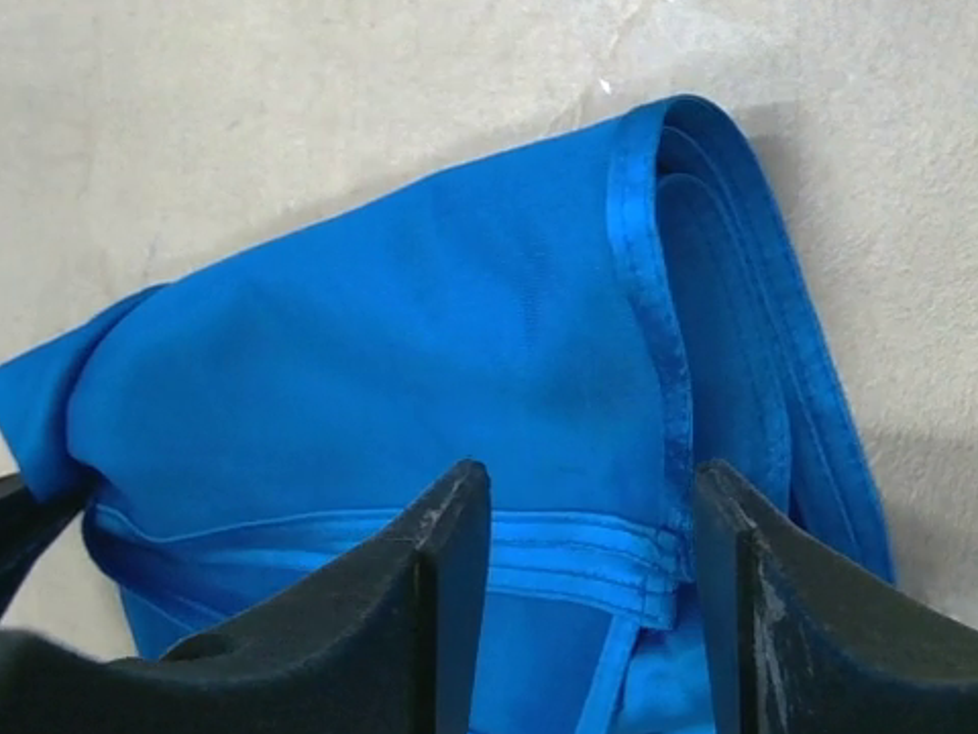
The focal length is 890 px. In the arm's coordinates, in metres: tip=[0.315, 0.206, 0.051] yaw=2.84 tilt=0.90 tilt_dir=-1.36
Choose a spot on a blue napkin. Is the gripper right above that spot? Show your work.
Blue napkin: pixel (542, 321)
Spot straight below the gripper: (627, 463)
Offset right in the picture ≈ -0.014 m
Offset up in the picture ≈ 0.026 m
Picture right, in the arm's axes = (cos(yaw), sin(yaw)) = (cos(2.84), sin(2.84)) = (-0.955, 0.297)
Picture up, in the arm's axes = (-sin(yaw), cos(yaw)) = (-0.297, -0.955)
Move = offset right * picture right + offset up * picture up = -0.014 * (-0.955, 0.297) + 0.026 * (-0.297, -0.955) = (0.006, -0.029) m
Target = tip + move = (0.315, 0.206) + (0.006, -0.029) = (0.321, 0.177) m
Length of the move = sqrt(0.006^2 + (-0.029)^2) = 0.030 m
Lined up (within 0.02 m)? 0.030 >= 0.02, so no
